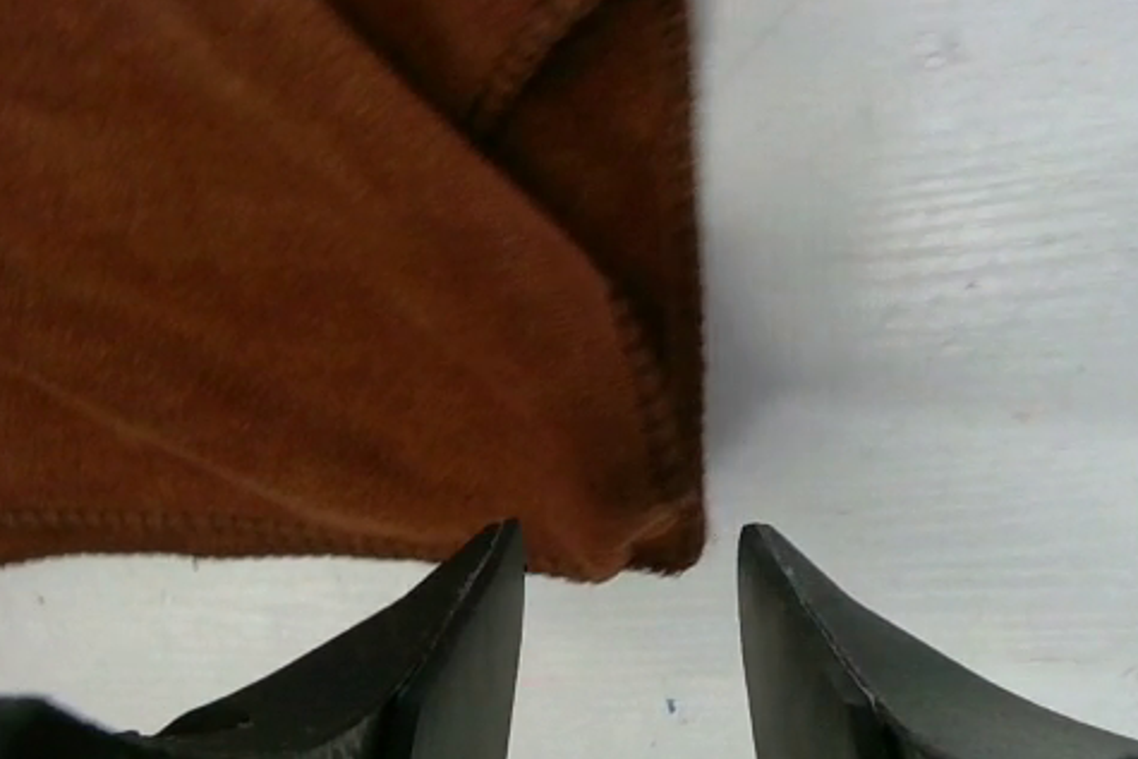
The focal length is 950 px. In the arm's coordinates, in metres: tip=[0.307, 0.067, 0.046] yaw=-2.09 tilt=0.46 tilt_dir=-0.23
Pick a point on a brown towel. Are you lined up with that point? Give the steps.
Brown towel: pixel (274, 233)
Going straight down, the gripper lands at: (647, 480)
Error right in the image ~ -0.068 m
Error up in the image ~ 0.042 m
Image right, in the arm's axes = (cos(yaw), sin(yaw)) = (cos(-2.09), sin(-2.09)) = (-0.496, -0.868)
Image up, in the arm's axes = (-sin(yaw), cos(yaw)) = (0.868, -0.496)
Move = error right * image right + error up * image up = -0.068 * (-0.496, -0.868) + 0.042 * (0.868, -0.496) = (0.070, 0.038) m
Target = tip + move = (0.307, 0.067) + (0.070, 0.038) = (0.377, 0.105) m
Length of the move = sqrt(0.070**2 + 0.038**2) = 0.080 m
Lined up (within 0.02 m)? 0.080 >= 0.02, so no
